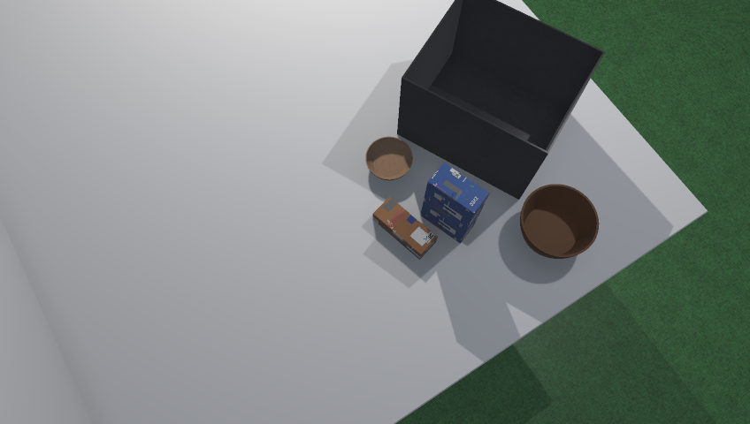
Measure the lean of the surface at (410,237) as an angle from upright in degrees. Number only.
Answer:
89
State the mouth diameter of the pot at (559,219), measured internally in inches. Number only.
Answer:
5
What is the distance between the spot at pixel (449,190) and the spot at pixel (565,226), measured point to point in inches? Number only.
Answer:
11
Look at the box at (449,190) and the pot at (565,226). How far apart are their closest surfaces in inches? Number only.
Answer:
3
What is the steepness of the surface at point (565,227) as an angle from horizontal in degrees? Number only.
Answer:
0
